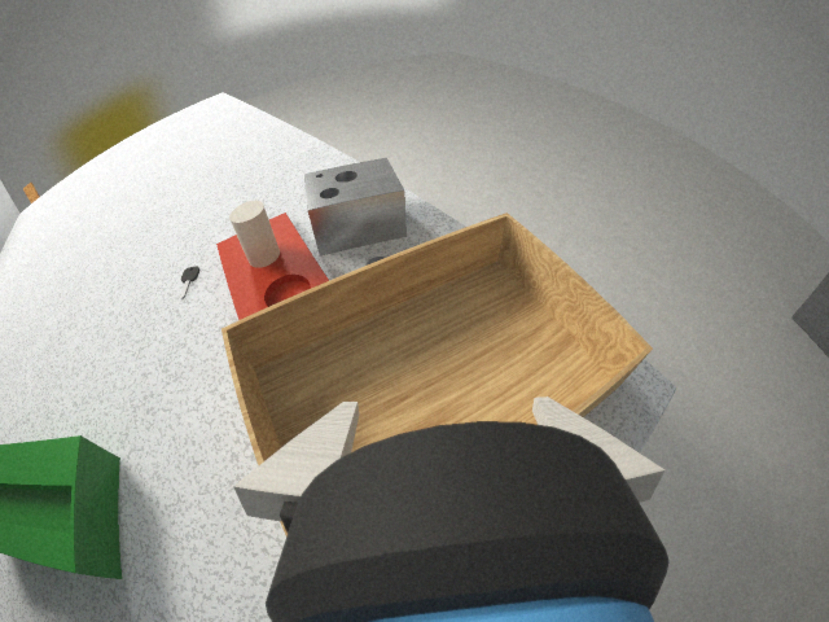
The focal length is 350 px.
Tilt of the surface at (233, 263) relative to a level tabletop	0 deg
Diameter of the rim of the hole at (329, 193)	2.1 cm
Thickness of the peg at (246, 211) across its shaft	3.7 cm
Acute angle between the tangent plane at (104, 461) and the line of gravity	0 deg
